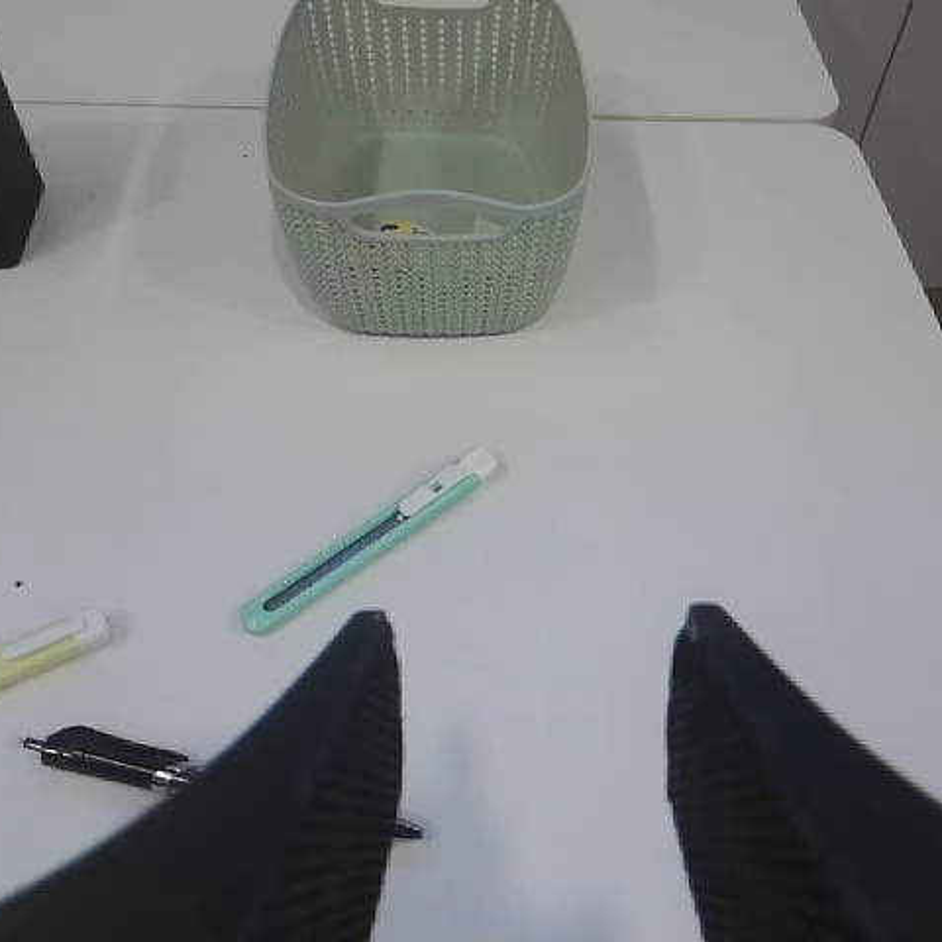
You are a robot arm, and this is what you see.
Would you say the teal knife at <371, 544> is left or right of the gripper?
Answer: Left.
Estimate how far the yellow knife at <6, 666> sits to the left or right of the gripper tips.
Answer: Left: 19 cm.
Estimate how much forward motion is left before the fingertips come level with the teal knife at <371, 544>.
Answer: About 25 cm.
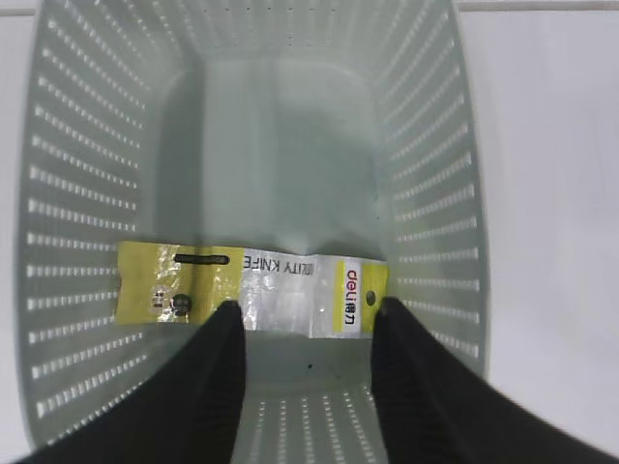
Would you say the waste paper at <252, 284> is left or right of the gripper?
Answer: Left.
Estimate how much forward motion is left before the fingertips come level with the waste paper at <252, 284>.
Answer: About 9 cm.
